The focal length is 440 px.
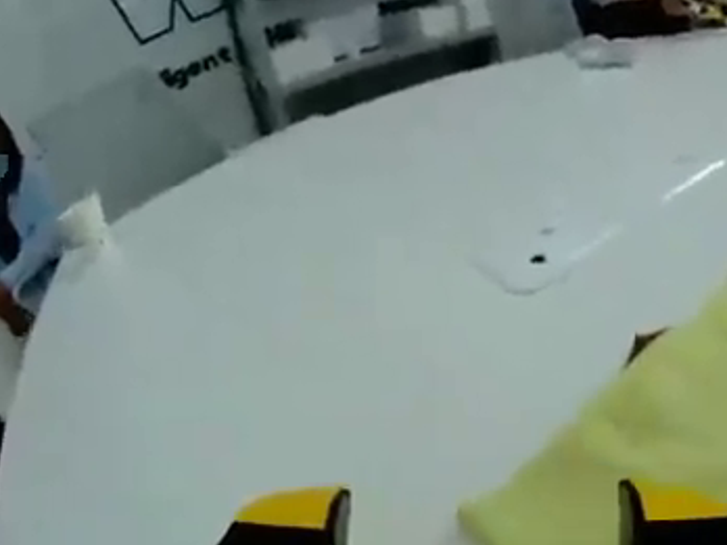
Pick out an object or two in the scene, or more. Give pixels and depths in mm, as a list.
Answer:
- template (646,343): 189 mm
- white cover plate (542,253): 283 mm
- white table (322,328): 287 mm

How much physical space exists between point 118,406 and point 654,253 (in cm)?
39.9

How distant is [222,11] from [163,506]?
236.9 centimetres

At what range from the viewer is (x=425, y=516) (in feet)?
0.54

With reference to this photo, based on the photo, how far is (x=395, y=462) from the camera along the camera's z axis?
192 millimetres

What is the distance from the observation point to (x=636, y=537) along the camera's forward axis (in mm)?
67

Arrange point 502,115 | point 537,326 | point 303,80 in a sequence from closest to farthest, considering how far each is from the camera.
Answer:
point 537,326 < point 502,115 < point 303,80

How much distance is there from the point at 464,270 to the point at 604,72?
0.64 metres

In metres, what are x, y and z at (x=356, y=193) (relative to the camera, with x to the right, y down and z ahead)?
(-0.009, -0.080, 0.450)

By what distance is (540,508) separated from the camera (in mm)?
145

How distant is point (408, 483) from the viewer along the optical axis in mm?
181

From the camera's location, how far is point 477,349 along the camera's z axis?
0.764ft

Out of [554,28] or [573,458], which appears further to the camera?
[554,28]

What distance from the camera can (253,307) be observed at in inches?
13.08

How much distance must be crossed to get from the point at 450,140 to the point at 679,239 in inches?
12.40

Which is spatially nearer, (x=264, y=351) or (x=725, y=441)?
(x=725, y=441)

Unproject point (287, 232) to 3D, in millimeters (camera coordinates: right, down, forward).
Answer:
(-74, -37, 420)

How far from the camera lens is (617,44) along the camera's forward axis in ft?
2.30
